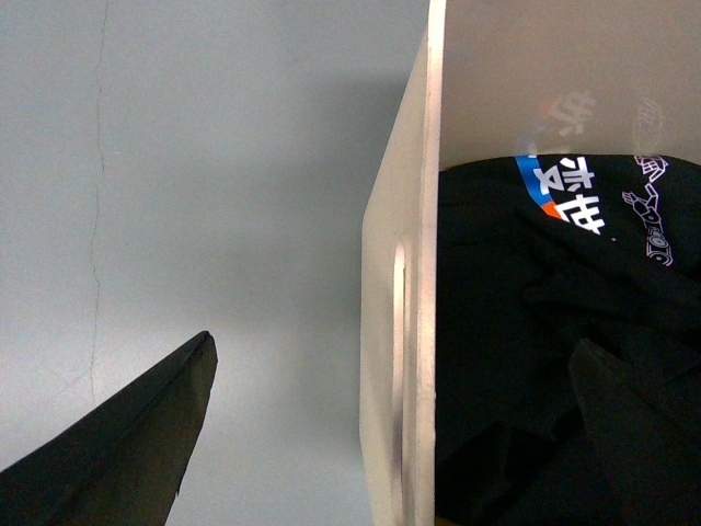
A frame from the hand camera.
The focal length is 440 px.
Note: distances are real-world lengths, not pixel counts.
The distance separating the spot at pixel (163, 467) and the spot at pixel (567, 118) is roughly 26 cm.
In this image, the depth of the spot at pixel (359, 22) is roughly 32 cm.
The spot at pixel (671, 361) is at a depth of 26 cm.
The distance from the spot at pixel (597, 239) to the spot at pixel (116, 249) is 31 cm.
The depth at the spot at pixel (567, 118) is 24 cm.
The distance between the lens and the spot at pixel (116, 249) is 29 cm.
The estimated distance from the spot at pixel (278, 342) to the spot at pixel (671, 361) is 24 cm.
